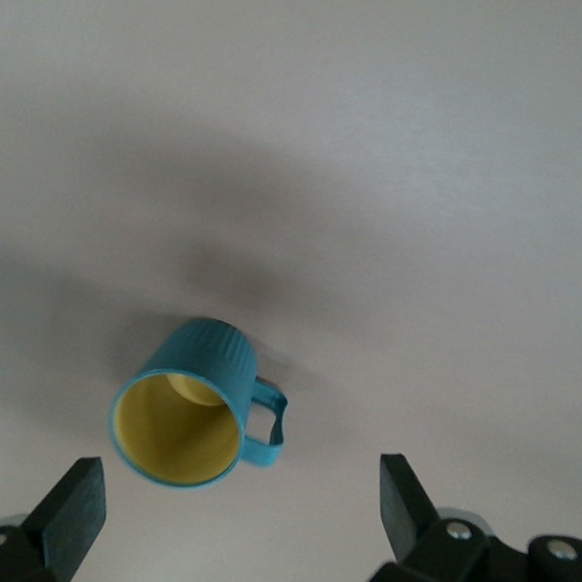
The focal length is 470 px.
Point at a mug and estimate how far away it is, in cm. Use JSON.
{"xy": [180, 417], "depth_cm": 34.9}
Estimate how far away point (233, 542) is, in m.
0.413
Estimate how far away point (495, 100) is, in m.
0.296
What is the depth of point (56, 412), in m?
0.395
